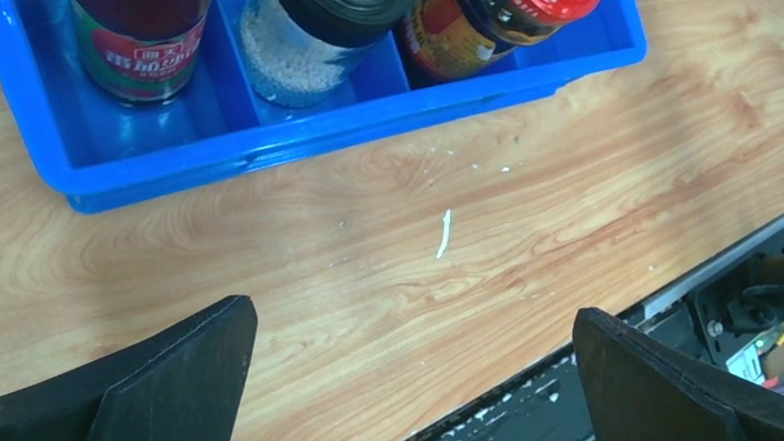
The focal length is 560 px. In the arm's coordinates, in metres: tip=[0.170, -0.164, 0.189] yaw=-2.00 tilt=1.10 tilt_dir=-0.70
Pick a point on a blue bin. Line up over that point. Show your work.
Blue bin: pixel (155, 155)
Going straight down, the gripper lands at: (259, 317)
Offset right in the picture ≈ -0.062 m
Offset up in the picture ≈ 0.059 m
Picture right, in the arm's axes = (cos(yaw), sin(yaw)) = (cos(-2.00), sin(-2.00)) = (-0.416, -0.909)
Picture up, in the arm's axes = (-sin(yaw), cos(yaw)) = (0.909, -0.416)
Move = offset right * picture right + offset up * picture up = -0.062 * (-0.416, -0.909) + 0.059 * (0.909, -0.416) = (0.079, 0.032) m
Goal = tip + move = (0.170, -0.164) + (0.079, 0.032) = (0.249, -0.132) m
Distance to move = sqrt(0.079^2 + 0.032^2) = 0.085 m
Lined up before moving (within 0.02 m)? 0.085 >= 0.02, so no
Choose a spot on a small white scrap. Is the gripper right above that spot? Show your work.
Small white scrap: pixel (446, 219)
Going straight down, the gripper lands at: (259, 317)
Offset right in the picture ≈ 0.120 m
Offset up in the picture ≈ 0.068 m
Picture right, in the arm's axes = (cos(yaw), sin(yaw)) = (cos(-2.00), sin(-2.00)) = (-0.416, -0.909)
Picture up, in the arm's axes = (-sin(yaw), cos(yaw)) = (0.909, -0.416)
Move = offset right * picture right + offset up * picture up = 0.120 * (-0.416, -0.909) + 0.068 * (0.909, -0.416) = (0.012, -0.137) m
Goal = tip + move = (0.170, -0.164) + (0.012, -0.137) = (0.182, -0.301) m
Distance to move = sqrt(0.012^2 + (-0.137)^2) = 0.138 m
Lined up (within 0.02 m)? 0.138 >= 0.02, so no
